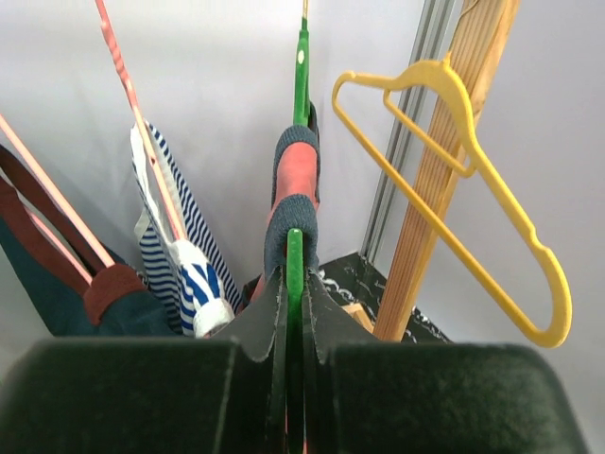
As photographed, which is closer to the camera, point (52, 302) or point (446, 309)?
point (52, 302)

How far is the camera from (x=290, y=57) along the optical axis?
19.33 inches

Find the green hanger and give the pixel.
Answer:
[294,255]

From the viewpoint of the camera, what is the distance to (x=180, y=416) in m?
0.030

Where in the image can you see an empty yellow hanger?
(454, 170)

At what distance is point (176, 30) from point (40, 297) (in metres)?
0.304

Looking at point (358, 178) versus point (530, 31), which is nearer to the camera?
point (530, 31)

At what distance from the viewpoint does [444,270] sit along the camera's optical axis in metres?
0.691

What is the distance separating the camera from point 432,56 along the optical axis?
1.908 feet

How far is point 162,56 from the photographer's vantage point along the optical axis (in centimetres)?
40.9

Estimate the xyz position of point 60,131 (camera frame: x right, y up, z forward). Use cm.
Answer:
(-26.6, 10.8, 39.8)

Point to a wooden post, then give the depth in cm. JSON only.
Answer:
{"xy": [482, 38], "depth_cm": 29.3}

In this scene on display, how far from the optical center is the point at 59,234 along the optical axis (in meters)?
0.330

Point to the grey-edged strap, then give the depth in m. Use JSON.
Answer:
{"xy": [295, 180], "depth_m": 0.163}

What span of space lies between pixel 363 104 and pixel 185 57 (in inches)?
11.95

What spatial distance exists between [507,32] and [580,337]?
0.445 meters

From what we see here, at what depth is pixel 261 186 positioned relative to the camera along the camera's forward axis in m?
0.593

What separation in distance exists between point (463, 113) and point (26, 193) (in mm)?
383

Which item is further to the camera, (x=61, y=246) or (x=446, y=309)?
(x=446, y=309)

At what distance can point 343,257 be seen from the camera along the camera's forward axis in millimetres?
839

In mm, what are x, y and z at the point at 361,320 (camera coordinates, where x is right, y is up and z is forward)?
(101, -157, 644)
